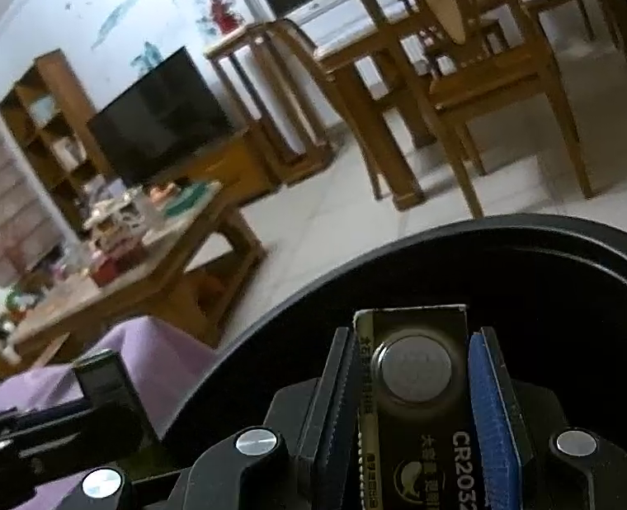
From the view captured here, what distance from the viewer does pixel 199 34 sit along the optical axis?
3.63 meters

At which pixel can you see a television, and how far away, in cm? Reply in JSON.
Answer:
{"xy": [157, 120], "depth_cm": 370.5}

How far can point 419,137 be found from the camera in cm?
267.8

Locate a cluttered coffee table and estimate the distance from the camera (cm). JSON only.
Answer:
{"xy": [141, 243], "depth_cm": 217.0}

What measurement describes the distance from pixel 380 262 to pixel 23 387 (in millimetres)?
407

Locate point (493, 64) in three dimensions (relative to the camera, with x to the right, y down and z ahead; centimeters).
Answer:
(56.5, -61.3, 149.2)

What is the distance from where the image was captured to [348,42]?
1.82 m

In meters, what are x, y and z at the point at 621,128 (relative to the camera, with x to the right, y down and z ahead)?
(1.173, -0.487, 1.671)

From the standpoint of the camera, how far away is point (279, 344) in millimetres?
289

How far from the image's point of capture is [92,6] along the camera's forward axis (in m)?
3.68

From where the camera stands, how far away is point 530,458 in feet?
0.24

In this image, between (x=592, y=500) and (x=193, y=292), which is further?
(x=193, y=292)

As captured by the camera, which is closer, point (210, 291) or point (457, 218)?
point (457, 218)

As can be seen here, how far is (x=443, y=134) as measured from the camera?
1.58 m

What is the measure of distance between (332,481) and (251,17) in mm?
3813

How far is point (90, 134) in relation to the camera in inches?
158.25

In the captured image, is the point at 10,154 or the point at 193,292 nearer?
the point at 193,292

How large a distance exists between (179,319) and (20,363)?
1.55 meters

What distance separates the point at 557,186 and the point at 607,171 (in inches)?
7.44
